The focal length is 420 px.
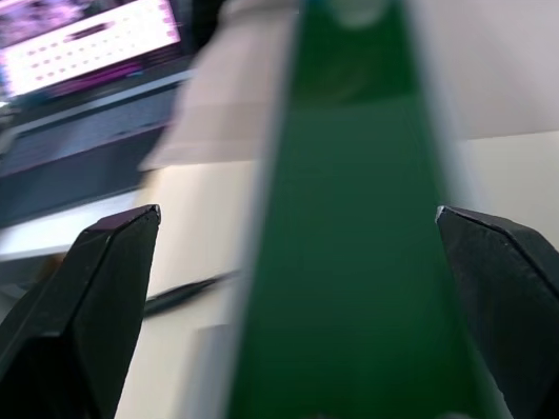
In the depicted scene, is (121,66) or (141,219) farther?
(121,66)

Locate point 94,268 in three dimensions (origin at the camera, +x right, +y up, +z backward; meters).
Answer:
(-0.031, -0.010, -0.068)

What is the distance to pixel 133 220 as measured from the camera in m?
0.088

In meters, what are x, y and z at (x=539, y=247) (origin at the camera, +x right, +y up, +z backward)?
(0.046, -0.007, -0.075)

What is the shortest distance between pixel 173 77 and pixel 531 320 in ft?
1.943

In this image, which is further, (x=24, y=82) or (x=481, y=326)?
(x=24, y=82)

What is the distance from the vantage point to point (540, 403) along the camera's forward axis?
69 mm

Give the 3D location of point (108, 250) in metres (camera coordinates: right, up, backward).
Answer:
(-0.031, -0.007, -0.073)

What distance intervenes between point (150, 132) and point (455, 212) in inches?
18.88

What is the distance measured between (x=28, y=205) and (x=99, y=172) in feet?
0.312

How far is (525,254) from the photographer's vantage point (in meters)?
0.074

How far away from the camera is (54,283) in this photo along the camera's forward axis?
0.214ft

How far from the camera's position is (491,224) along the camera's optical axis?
8.4cm

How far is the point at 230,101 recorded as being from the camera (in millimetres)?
378

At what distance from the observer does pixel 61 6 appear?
23.36 inches

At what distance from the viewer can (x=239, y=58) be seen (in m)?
0.431

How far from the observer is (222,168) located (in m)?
0.315

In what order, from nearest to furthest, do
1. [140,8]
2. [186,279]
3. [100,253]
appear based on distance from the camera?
1. [100,253]
2. [186,279]
3. [140,8]

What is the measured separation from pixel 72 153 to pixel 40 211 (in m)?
0.100

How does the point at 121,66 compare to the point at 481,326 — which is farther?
the point at 121,66

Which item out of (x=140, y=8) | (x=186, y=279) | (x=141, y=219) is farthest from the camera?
(x=140, y=8)

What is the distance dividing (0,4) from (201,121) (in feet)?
1.580

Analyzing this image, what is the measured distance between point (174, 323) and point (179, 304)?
0.038ft
